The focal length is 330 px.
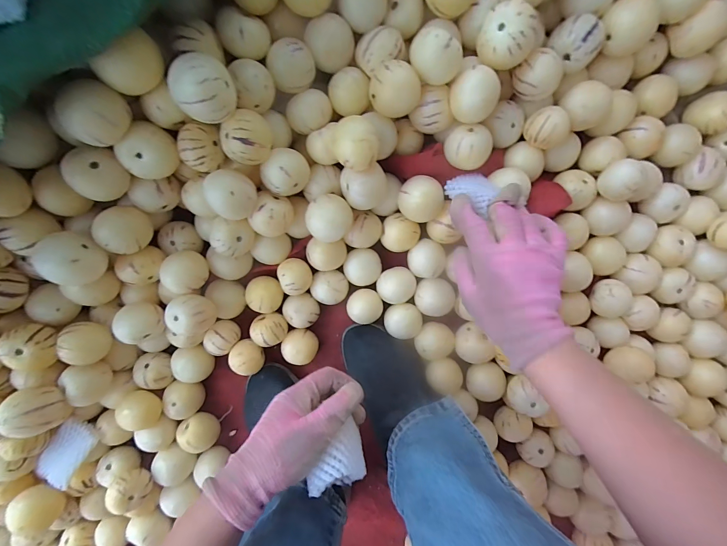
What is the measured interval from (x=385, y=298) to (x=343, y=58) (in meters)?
0.28

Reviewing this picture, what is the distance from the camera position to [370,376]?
0.42m

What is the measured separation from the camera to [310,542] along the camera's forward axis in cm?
29.8

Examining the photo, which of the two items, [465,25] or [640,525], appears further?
[465,25]

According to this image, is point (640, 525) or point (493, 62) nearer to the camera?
point (640, 525)

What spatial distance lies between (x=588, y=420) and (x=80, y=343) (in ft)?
1.67

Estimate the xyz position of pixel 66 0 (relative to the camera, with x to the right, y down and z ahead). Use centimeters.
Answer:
(-20.6, -18.9, 22.6)

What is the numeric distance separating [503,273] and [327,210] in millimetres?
190

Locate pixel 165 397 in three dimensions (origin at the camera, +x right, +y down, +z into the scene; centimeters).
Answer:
(-25.5, 16.0, 41.9)

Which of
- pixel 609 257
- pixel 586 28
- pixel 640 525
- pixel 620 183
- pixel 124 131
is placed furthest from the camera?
pixel 609 257

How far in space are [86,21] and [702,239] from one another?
2.175ft

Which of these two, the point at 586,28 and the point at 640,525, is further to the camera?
the point at 586,28

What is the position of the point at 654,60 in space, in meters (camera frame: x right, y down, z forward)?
(0.343, -0.251, 0.384)

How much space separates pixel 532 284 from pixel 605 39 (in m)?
0.29

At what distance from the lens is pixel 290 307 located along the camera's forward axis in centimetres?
41.3

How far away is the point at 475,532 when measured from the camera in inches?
8.47

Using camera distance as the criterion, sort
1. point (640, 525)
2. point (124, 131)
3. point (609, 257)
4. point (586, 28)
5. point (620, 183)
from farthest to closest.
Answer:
point (609, 257)
point (620, 183)
point (586, 28)
point (124, 131)
point (640, 525)

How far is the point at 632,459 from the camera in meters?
0.23

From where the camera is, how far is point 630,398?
24.6 cm

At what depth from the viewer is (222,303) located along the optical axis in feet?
1.32

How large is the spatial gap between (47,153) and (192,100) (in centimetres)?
16.9

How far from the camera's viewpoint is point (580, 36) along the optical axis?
0.33 metres

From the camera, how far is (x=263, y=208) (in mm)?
343
